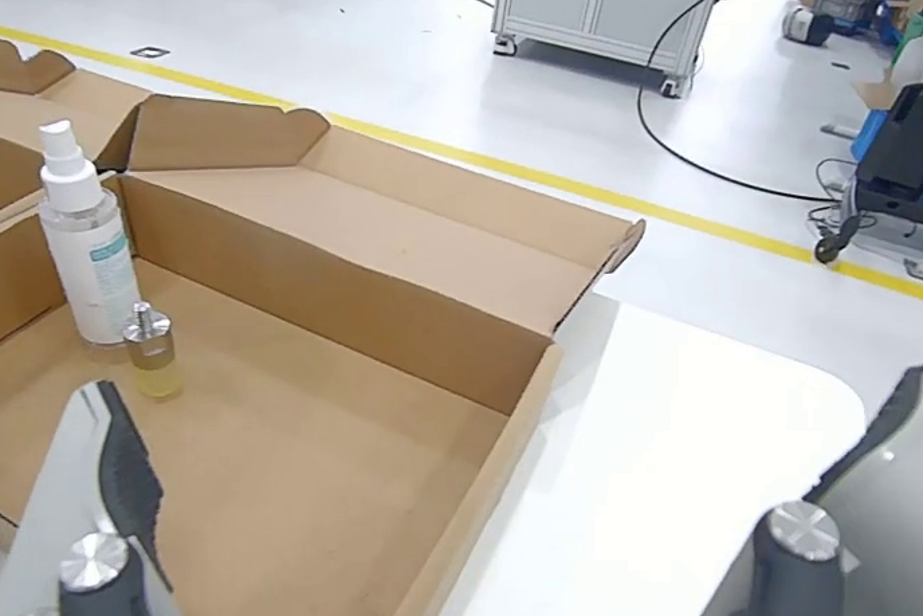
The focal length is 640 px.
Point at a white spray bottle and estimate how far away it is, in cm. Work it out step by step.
Location: (78, 216)
Edge pixels: (49, 244), (122, 222)
Span in the image = √((122 − 49)² + (244 − 222)²) = 76 px
Real span ≈ 4.0 cm
Distance = focal length × real span ÷ span in the image = 640 × 4.0 ÷ 76 = 33.7 cm
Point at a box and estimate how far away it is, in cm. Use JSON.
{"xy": [365, 305], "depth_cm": 40.7}
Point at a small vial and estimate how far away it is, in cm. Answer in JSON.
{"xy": [150, 344], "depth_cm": 35.5}
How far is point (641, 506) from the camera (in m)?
0.38
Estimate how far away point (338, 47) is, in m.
2.75
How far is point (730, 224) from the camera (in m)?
1.95
